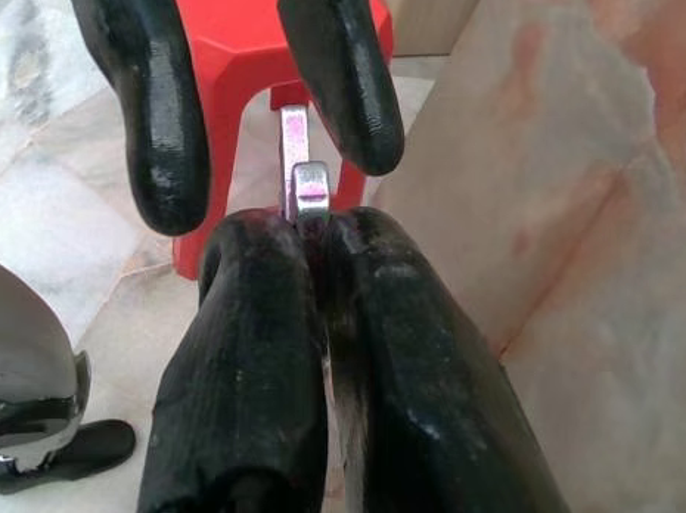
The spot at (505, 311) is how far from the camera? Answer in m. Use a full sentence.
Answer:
The distance from the camera to the spot at (505, 311) is 0.263 m.
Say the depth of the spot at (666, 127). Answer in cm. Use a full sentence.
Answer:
The spot at (666, 127) appears at a camera distance of 18.4 cm.
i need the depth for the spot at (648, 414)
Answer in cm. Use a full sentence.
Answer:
From the lens, the spot at (648, 414) is about 19.7 cm away.
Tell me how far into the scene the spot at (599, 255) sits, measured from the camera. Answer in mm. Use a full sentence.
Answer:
The spot at (599, 255) lies at roughly 211 mm from the camera.
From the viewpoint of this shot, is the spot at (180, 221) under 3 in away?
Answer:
No.
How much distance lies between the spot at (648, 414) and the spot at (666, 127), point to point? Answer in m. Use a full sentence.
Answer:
The estimated distance from the spot at (666, 127) to the spot at (648, 414) is 0.091 m.
